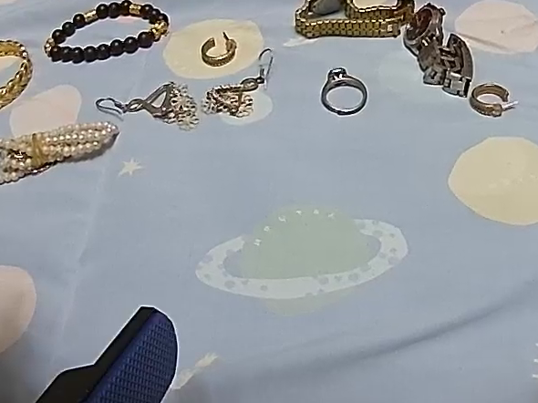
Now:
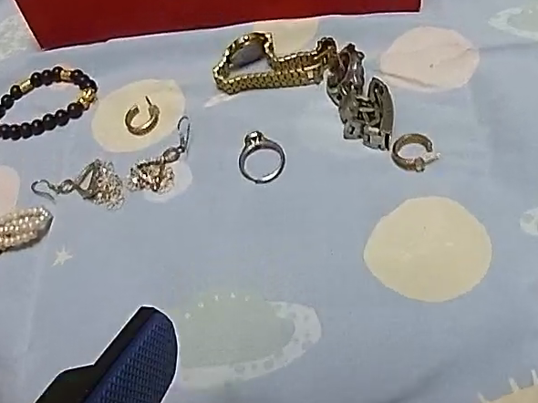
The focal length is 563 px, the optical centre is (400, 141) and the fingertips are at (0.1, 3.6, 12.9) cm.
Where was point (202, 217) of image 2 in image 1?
[283, 140]
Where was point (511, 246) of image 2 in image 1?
out of view
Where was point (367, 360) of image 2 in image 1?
[454, 276]
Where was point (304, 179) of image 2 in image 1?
[386, 114]
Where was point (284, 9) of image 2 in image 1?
out of view
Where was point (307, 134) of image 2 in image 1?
[387, 78]
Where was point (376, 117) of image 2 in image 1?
[457, 65]
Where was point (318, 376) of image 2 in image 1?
[405, 288]
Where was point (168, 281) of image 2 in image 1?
[246, 196]
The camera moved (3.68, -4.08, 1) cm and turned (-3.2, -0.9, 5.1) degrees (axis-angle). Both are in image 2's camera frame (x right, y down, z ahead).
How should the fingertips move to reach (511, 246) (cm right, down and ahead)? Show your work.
In image 1: out of view, so can't triangulate
Depth by eye ≈ 20.9 cm
Right of the camera = (x - centre x) × depth / focal length = (511 - 400) × 20.9 / 563 = 4.1 cm
Down from the camera = (y - centre y) × depth / focal length = (246 - 141) × 20.9 / 563 = 3.9 cm
Offset = (right, down, depth) - fingertips = (4.1, 3.9, 20.9) - (0.1, 3.6, 12.9) = (4.0, 0.3, 8.0) cm
Would the fingertips close on that exact spot? no
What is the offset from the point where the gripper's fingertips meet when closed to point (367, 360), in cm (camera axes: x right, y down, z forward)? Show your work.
In image 1: (454, 276)
Lens distortion: too large to triangulate
Depth by eye ≈ 18.3 cm
Right of the camera ≈ -1.1 cm
Down from the camera ≈ 7.6 cm
Offset = (right, down, depth) - fingertips = (-1.1, 7.6, 18.3) - (0.1, 3.6, 12.9) = (-1.2, 4.0, 5.4) cm
Would the fingertips close on that exact spot? no
